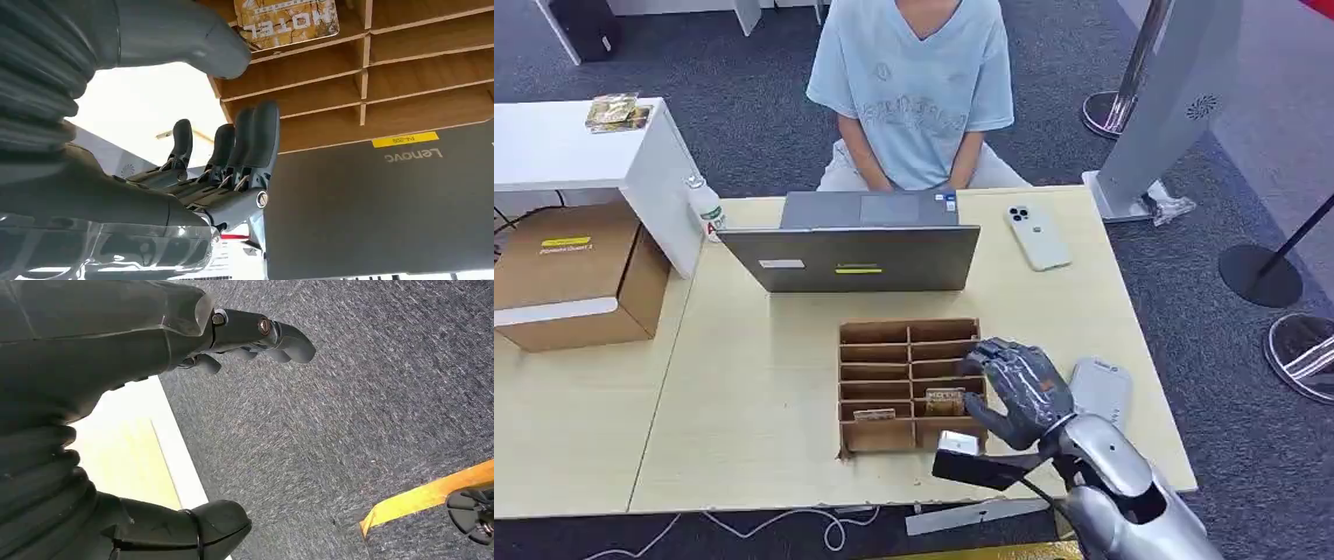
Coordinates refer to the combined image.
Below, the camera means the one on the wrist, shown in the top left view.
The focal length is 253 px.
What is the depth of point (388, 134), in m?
0.20
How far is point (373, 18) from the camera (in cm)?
15.4
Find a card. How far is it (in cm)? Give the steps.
Location: (286, 20)
Opposite edges: (238, 24), (338, 24)
Size in pixels = 338 - 238 = 100 px
Actual size ≈ 5.6 cm
Depth = focal length · actual size / size in pixels = 253 · 5.6 / 100 = 14.2 cm
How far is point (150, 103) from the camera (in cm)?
38.0
